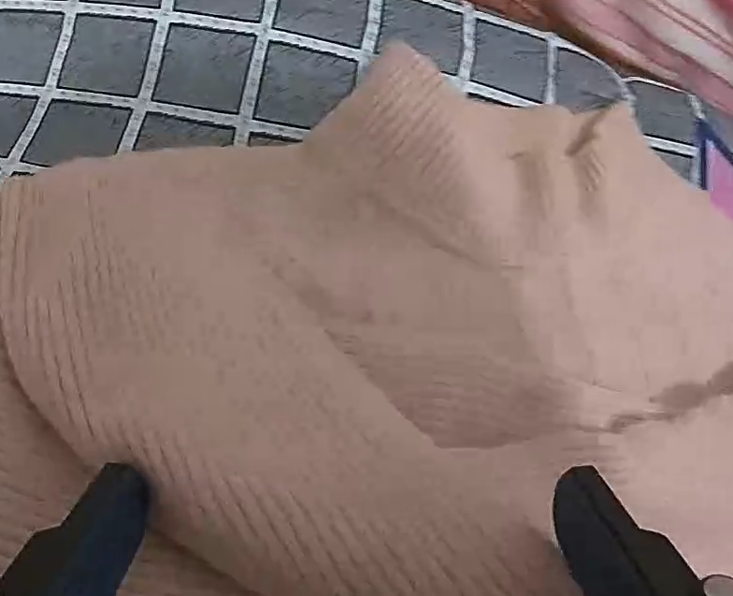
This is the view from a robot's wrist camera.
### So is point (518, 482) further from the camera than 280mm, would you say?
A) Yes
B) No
B

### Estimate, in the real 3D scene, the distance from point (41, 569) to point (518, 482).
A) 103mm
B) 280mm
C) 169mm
A

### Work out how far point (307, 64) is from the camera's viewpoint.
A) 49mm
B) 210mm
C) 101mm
B

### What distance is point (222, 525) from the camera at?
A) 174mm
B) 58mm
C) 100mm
C

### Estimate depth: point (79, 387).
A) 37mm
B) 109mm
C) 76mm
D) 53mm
B

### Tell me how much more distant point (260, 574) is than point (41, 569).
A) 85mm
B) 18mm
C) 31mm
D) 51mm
C

